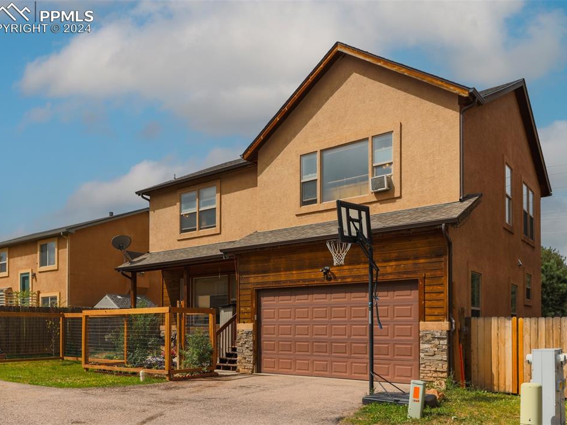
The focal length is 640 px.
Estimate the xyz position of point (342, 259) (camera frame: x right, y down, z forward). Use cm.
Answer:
(149, 119, 1611)

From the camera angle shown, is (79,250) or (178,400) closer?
(178,400)

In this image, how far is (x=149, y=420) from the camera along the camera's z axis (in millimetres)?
10725

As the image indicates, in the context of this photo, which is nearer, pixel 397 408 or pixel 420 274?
pixel 397 408

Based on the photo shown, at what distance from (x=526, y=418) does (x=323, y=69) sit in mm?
12612

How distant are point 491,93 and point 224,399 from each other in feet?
34.9

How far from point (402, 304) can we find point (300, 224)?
4.49 m

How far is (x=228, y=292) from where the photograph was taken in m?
22.8

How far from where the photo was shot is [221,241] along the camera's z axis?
22046 mm

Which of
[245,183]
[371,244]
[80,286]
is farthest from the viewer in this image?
[80,286]

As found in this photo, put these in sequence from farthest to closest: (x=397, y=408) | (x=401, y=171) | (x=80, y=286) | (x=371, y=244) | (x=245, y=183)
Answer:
(x=80, y=286)
(x=245, y=183)
(x=401, y=171)
(x=371, y=244)
(x=397, y=408)

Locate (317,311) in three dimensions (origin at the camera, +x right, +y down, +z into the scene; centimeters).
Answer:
(91, 262, 1685)

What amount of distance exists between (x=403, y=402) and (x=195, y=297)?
13724mm

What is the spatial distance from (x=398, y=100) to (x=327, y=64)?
8.71 ft

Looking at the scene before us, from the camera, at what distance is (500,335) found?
45.9 ft

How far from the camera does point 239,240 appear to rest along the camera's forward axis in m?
19.6

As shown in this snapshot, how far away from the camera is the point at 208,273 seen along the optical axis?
77.2ft

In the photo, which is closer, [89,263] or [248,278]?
[248,278]

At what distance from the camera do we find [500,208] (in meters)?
18.4

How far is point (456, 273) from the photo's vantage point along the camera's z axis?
571 inches

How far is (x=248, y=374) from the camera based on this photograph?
17.9 m

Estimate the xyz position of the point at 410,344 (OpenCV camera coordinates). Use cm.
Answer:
(292, 304, 1473)

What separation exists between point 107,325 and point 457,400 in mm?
11058
